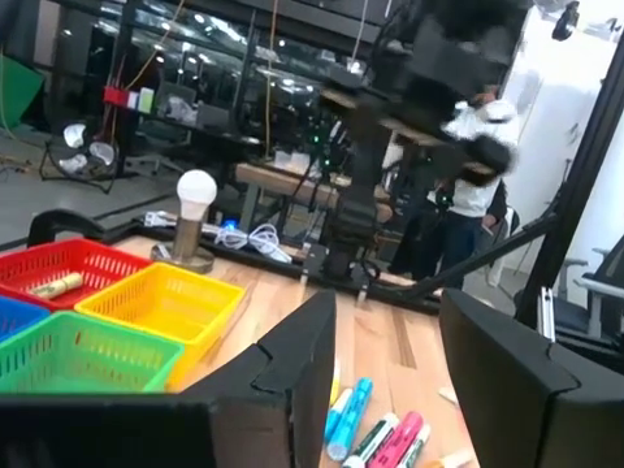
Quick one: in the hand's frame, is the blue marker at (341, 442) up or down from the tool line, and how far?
down: 233 millimeters
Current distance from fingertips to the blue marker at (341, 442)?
296 millimeters
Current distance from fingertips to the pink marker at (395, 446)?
317 millimeters
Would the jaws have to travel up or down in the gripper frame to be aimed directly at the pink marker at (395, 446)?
down
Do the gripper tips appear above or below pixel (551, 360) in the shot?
above
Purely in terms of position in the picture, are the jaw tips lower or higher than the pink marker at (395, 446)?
higher
